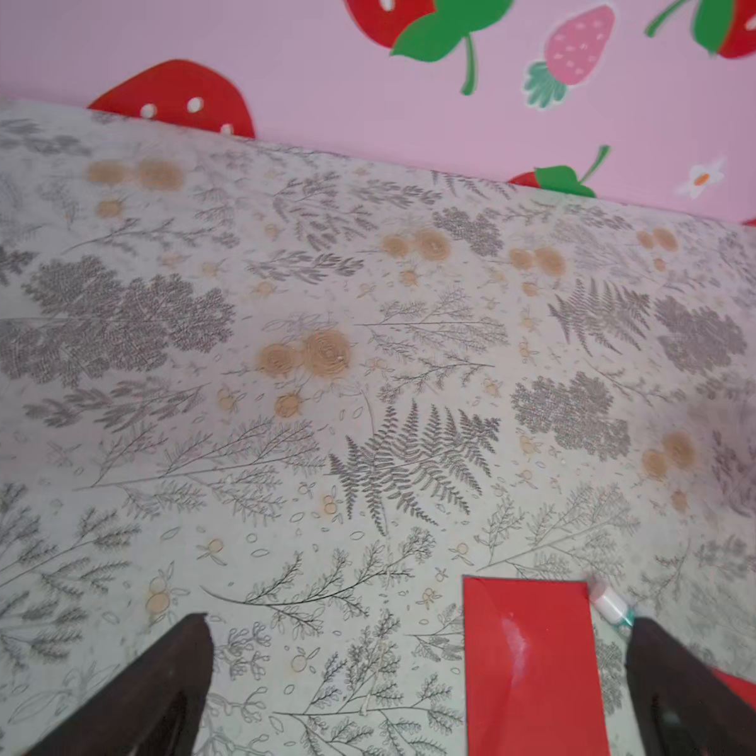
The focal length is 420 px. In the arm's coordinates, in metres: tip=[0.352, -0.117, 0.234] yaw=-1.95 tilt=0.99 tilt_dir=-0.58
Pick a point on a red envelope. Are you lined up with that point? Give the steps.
Red envelope: pixel (535, 707)
Spot straight below the gripper: (335, 634)
Error right in the picture: about 0.141 m
Error up in the picture: about -0.042 m
Picture right, in the arm's axes = (cos(yaw), sin(yaw)) = (cos(-1.95), sin(-1.95)) = (-0.370, -0.929)
Picture up, in the arm's axes = (-sin(yaw), cos(yaw)) = (0.929, -0.370)
Move = error right * picture right + error up * picture up = 0.141 * (-0.370, -0.929) + (-0.042) * (0.929, -0.370) = (-0.091, -0.115) m
Target = tip + move = (0.352, -0.117) + (-0.091, -0.115) = (0.261, -0.232) m
Length of the move = sqrt((-0.091)^2 + (-0.115)^2) = 0.147 m
Lined up (within 0.02 m)? 0.147 >= 0.02, so no
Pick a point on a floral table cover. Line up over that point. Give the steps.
Floral table cover: pixel (257, 384)
Spot straight below the gripper: (335, 634)
Error right in the picture: about -0.077 m
Error up in the picture: about 0.162 m
Picture right, in the arm's axes = (cos(yaw), sin(yaw)) = (cos(-1.95), sin(-1.95)) = (-0.370, -0.929)
Picture up, in the arm's axes = (-sin(yaw), cos(yaw)) = (0.929, -0.370)
Move = error right * picture right + error up * picture up = -0.077 * (-0.370, -0.929) + 0.162 * (0.929, -0.370) = (0.179, 0.012) m
Target = tip + move = (0.352, -0.117) + (0.179, 0.012) = (0.531, -0.105) m
Length of the move = sqrt(0.179^2 + 0.012^2) = 0.179 m
Lined up before moving (within 0.02 m)? 0.179 >= 0.02, so no
